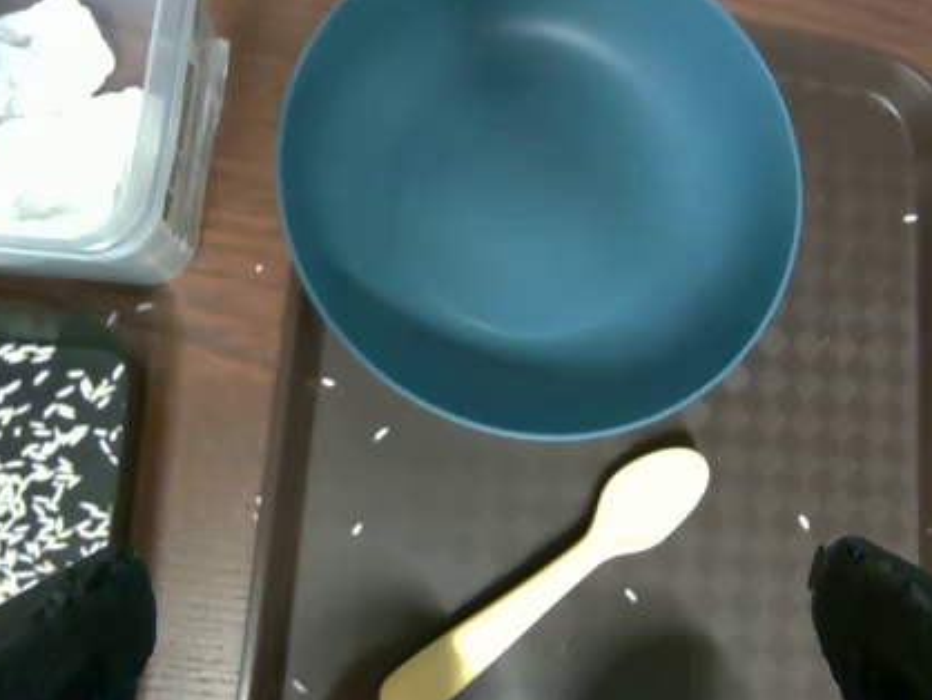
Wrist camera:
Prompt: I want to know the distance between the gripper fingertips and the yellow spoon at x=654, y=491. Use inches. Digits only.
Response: 8.8

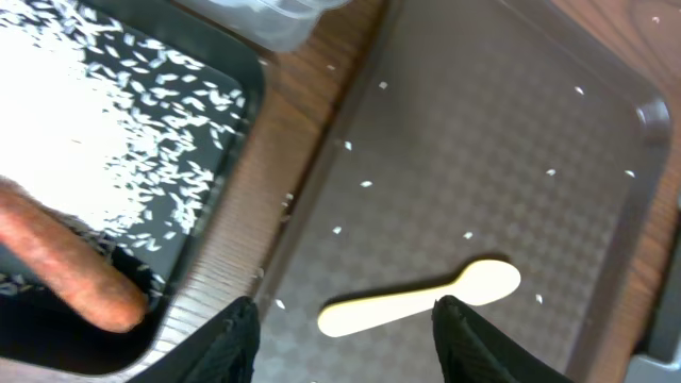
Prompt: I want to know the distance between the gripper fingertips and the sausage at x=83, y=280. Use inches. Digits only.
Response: 6.2

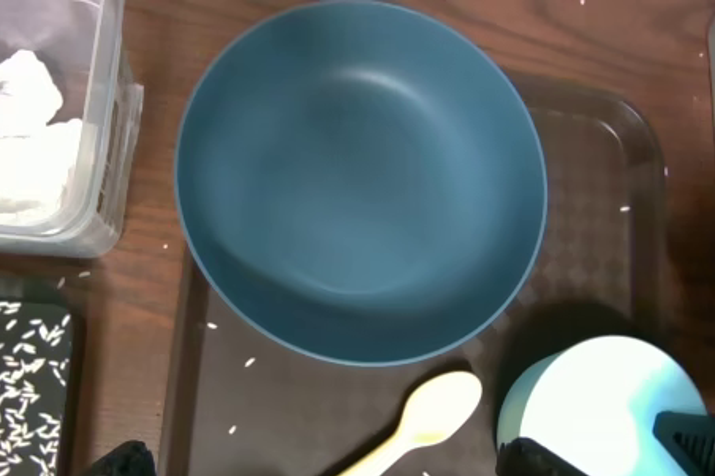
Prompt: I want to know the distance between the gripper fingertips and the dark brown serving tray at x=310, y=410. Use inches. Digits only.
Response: 8.1

